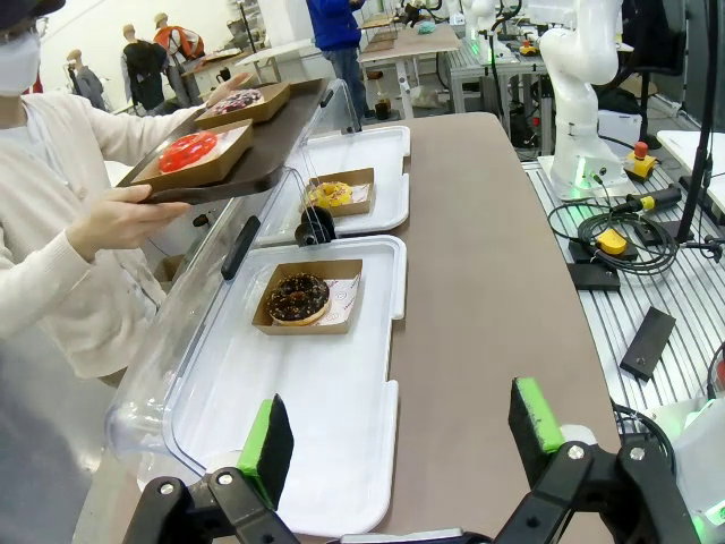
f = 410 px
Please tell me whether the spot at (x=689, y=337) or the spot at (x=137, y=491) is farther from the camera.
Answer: That would be the spot at (x=689, y=337).
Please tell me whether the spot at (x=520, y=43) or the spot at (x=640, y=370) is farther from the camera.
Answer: That would be the spot at (x=520, y=43).
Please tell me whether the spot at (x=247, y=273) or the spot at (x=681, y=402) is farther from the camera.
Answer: That would be the spot at (x=247, y=273).
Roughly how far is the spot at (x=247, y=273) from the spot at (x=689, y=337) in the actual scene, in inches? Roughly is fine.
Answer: Estimated: 31 inches.
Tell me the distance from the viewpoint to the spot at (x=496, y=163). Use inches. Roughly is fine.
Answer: It's about 32 inches away.
